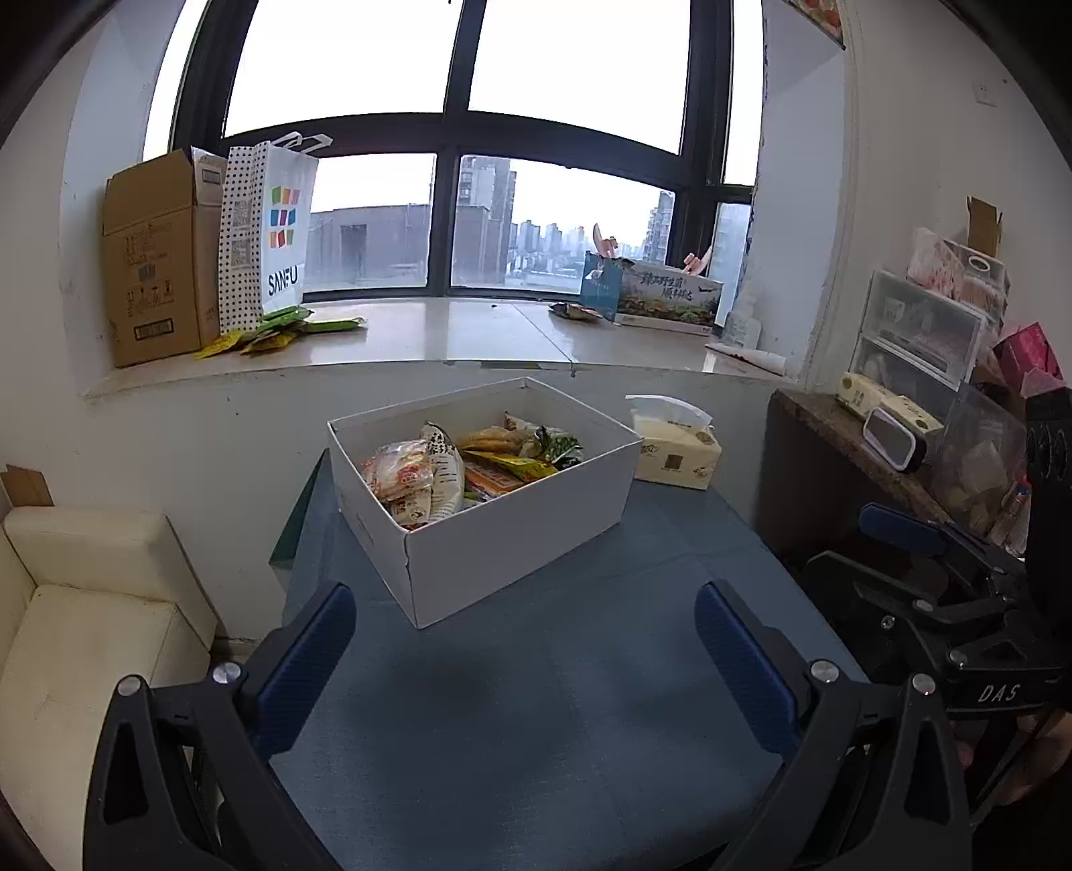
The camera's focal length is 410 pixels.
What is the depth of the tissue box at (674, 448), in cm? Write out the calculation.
Actual size ≈ 8.9 cm
Edge pixels: (669, 483), (679, 423)
Size in the image = √((679 - 669)² + (483 - 423)²) = 61 px
Depth = focal length × actual size / size in the image = 410 × 8.9 / 61 = 59.8 cm
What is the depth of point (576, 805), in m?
0.218
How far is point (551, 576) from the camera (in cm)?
41.8
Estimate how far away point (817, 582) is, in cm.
11.5
